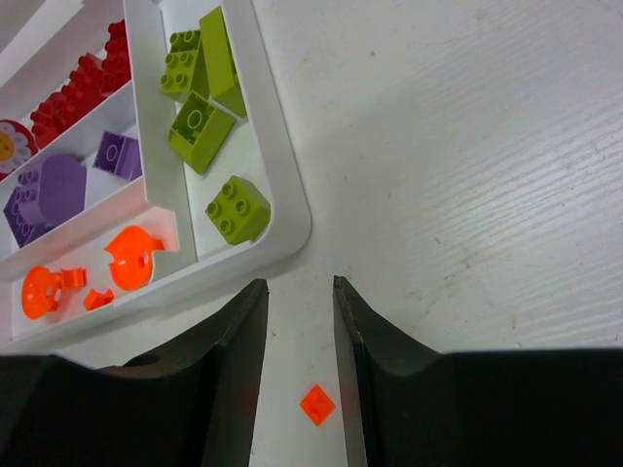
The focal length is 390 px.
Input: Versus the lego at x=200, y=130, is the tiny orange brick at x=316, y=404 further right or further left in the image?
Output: Right
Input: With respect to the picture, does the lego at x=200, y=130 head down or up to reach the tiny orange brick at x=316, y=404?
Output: Down
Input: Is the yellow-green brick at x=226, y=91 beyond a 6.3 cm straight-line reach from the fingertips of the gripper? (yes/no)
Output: Yes
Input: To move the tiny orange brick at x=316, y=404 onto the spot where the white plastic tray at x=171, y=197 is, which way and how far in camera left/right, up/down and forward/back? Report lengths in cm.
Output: 10.1 cm to the left, 12.3 cm up and 5.1 cm forward
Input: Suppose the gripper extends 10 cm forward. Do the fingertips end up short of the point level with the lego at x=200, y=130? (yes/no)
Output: Yes
